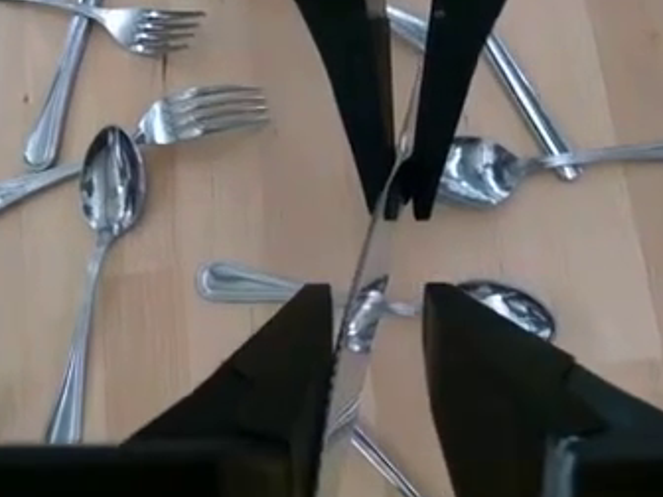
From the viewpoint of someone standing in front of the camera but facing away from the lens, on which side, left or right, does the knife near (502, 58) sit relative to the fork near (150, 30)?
right
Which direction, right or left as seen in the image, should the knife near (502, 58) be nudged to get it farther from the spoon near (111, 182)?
right
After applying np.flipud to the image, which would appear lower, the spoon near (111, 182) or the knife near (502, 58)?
the knife
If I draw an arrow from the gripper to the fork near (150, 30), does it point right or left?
left
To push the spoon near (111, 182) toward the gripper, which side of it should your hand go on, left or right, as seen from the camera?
left
